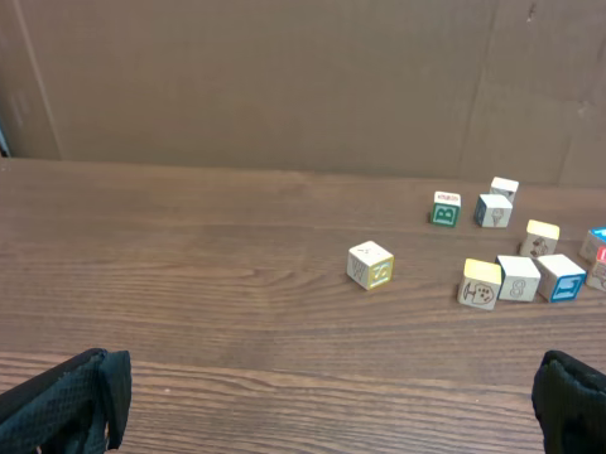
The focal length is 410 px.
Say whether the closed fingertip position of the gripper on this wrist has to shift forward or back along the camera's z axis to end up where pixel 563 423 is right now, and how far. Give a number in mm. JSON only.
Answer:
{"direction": "back", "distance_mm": 20}

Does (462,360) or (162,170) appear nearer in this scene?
(462,360)

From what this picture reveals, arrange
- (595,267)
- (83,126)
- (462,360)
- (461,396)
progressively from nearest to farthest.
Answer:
(461,396) < (462,360) < (595,267) < (83,126)

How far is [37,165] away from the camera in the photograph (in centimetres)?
63.7

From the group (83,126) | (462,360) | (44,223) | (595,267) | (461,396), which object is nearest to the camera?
(461,396)

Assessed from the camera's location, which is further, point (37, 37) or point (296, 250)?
point (37, 37)

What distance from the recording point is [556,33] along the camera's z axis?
19.80 inches

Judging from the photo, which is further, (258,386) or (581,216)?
(581,216)

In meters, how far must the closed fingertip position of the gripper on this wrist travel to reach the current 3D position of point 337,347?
0.235

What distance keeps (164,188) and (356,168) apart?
0.924 ft

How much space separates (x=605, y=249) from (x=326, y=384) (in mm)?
310

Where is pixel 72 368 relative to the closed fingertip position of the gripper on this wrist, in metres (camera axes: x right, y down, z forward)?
(-0.049, -0.005, -0.010)

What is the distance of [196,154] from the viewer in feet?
2.153

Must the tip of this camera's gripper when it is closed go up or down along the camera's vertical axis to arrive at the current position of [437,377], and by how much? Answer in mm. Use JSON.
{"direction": "down", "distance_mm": 76}

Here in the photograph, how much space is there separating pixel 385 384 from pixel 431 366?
40mm

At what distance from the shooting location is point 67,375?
0.082 metres

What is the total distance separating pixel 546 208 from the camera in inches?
20.87

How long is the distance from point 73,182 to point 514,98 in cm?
62.3

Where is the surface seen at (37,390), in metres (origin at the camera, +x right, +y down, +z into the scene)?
(-0.049, 0.030, 0.076)

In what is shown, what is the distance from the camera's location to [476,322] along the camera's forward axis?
13.59 inches

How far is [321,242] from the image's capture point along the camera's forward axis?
451mm

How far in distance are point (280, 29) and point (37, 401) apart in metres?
0.557

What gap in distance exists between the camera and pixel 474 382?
0.291 m

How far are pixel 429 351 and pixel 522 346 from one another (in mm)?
76

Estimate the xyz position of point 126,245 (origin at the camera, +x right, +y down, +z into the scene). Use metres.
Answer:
(-0.189, 0.020, 0.446)

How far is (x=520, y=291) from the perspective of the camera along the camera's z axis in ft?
1.185

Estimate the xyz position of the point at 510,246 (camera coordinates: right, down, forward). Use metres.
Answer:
(0.232, 0.022, 0.449)
